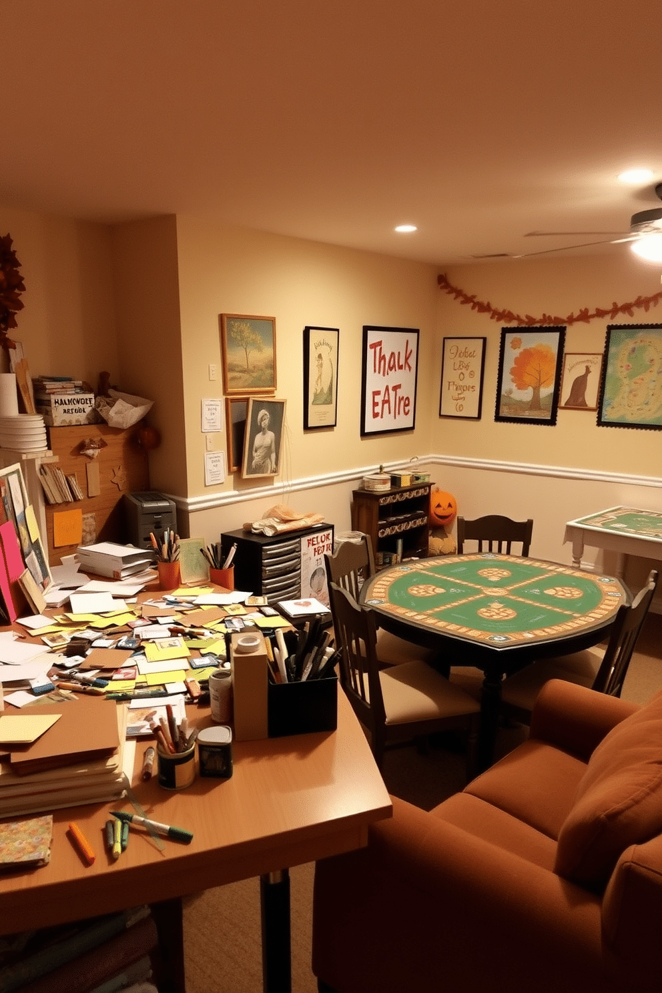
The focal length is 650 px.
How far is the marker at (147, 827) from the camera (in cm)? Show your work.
Edges: (110, 812), (192, 839)
Physical span parallel to the image plane ≈ 16.0 cm
Apparent span = √((192 - 110)² + (839 - 812)²) = 86 px
Distance from the camera = focal length × physical span / apparent span = 650 × 16.0 / 86 = 120.9 cm
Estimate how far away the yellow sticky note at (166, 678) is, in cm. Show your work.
Edges: (146, 680), (185, 675)
Physical span parallel to the image plane ≈ 10.7 cm
Apparent span = √((185 - 146)² + (680 - 675)²) = 39 px
Distance from the camera = focal length × physical span / apparent span = 650 × 10.7 / 39 = 178.3 cm
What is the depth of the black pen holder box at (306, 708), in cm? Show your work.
Edges: (268, 704), (337, 704)
Physical span parallel to the image plane ≈ 16.1 cm
Apparent span = 337 - 268 = 69 px
Distance from the camera = focal length × physical span / apparent span = 650 × 16.1 / 69 = 151.7 cm
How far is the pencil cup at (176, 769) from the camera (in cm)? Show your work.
Edges: (193, 744), (160, 785)
Physical span parallel to the image plane ≈ 10.8 cm
Apparent span = √((193 - 160)² + (785 - 744)²) = 53 px
Distance from the camera = focal length × physical span / apparent span = 650 × 10.8 / 53 = 132.5 cm
